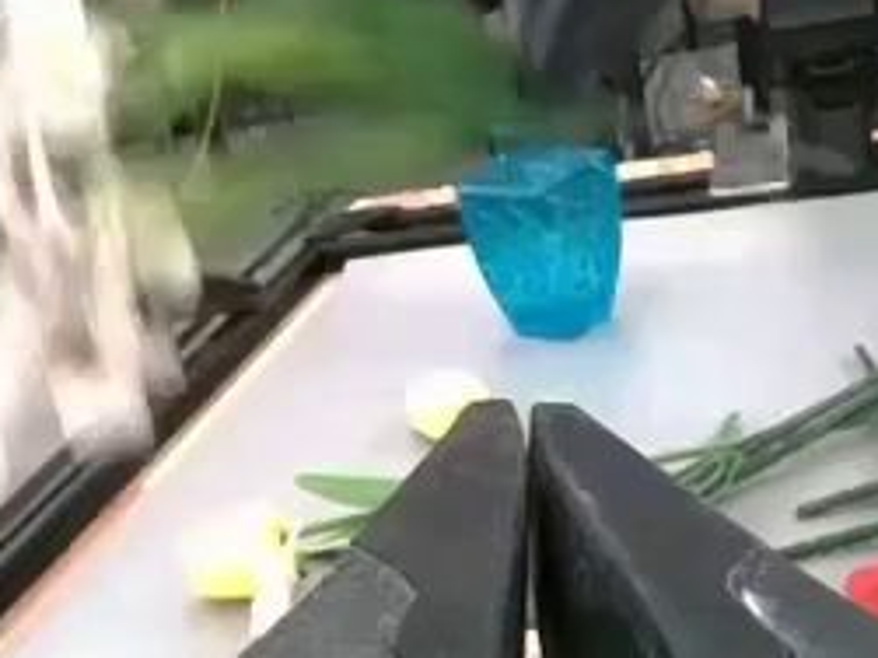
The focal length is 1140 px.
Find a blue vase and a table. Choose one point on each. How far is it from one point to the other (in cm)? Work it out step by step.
Blue vase: at (540, 239), depth ≈ 60.5 cm
Table: at (827, 306), depth ≈ 57.7 cm
Gap in the image plane ≈ 14.8 cm
Depth gap = 60.5 - 57.7 = 2.8 cm
Total distance = √(gap in the image plane² + depth gap²) = √(14.8² + 2.8²) = 15.1 cm
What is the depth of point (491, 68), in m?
0.304
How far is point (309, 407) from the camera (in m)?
0.605
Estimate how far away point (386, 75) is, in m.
0.285
